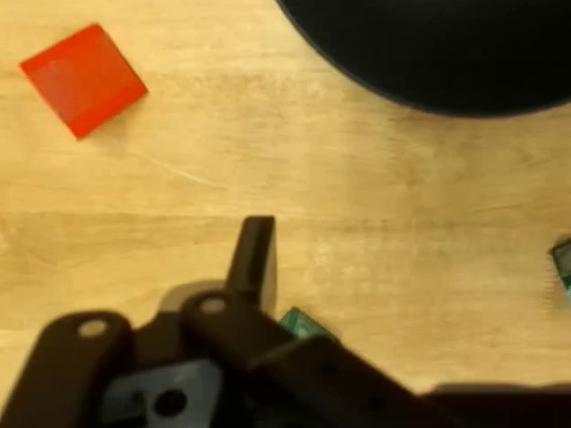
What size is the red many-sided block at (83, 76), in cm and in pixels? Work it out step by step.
Physical span ≈ 4.0 cm
Opposite edges: (58, 43), (112, 116)
Span in pixels = √((112 − 58)² + (116 − 43)²) = 91 px
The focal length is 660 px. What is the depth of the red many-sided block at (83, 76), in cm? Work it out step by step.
Depth = focal length × physical span / span in pixels = 660 × 4.0 / 91 = 29.0 cm
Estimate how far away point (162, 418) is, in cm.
11.4
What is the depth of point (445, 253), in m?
0.338
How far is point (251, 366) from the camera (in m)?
0.094
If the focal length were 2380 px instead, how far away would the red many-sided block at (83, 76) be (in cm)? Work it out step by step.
Depth = focal length × physical span / span in pixels = 2380 × 4.0 / 91 = 104.6 cm
